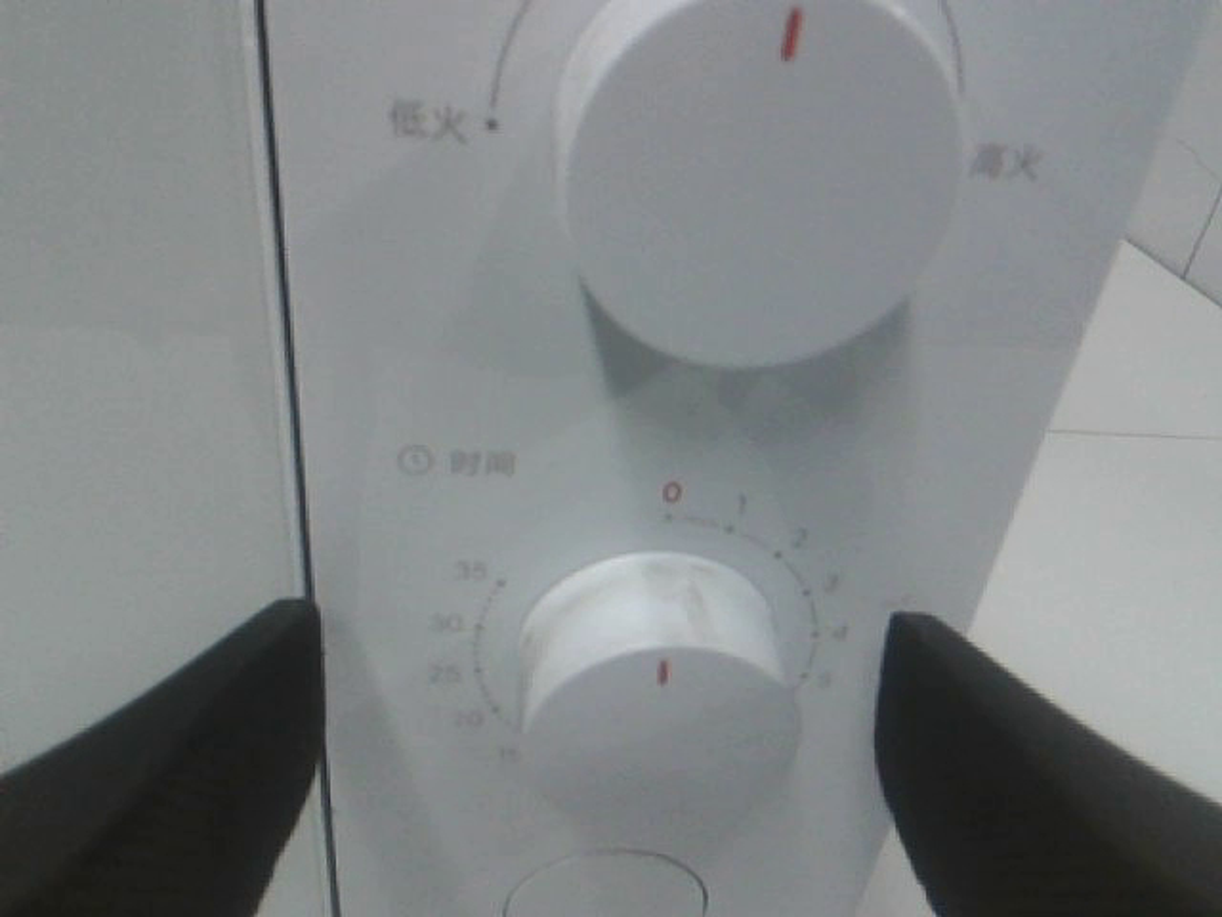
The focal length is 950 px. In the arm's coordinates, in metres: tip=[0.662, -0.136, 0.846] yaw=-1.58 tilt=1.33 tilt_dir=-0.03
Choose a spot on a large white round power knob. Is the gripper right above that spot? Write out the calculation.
Large white round power knob: at (764, 172)
Where the gripper would land: (614, 673)
Error right in the image ~ 0.005 m
Error up in the image ~ 0.000 m
Image right, in the arm's axes = (cos(yaw), sin(yaw)) = (cos(-1.58), sin(-1.58)) = (-0.009, -1.000)
Image up, in the arm's axes = (-sin(yaw), cos(yaw)) = (1.000, -0.009)
Move = error right * image right + error up * image up = 0.005 * (-0.009, -1.000) + 0.000 * (1.000, -0.009) = (0.000, -0.005) m
Goal = tip + move = (0.662, -0.136) + (0.000, -0.005) = (0.662, -0.141) m
Distance to move = sqrt(0.000**2 + (-0.005)**2) = 0.005 m
Lined up (within 0.02 m)? 0.005 < 0.02, so yes
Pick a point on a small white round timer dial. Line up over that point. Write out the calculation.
Small white round timer dial: at (659, 669)
Where the gripper would land: (614, 673)
Error right in the image ~ 0.004 m
Error up in the image ~ -0.004 m
Image right, in the arm's axes = (cos(yaw), sin(yaw)) = (cos(-1.58), sin(-1.58)) = (-0.009, -1.000)
Image up, in the arm's axes = (-sin(yaw), cos(yaw)) = (1.000, -0.009)
Move = error right * image right + error up * image up = 0.004 * (-0.009, -1.000) + (-0.004) * (1.000, -0.009) = (-0.004, -0.004) m
Goal = tip + move = (0.662, -0.136) + (-0.004, -0.004) = (0.658, -0.140) m
Distance to move = sqrt((-0.004)**2 + (-0.004)**2) = 0.006 m
Already lined up (within 0.02 m)? 0.006 < 0.02, so yes
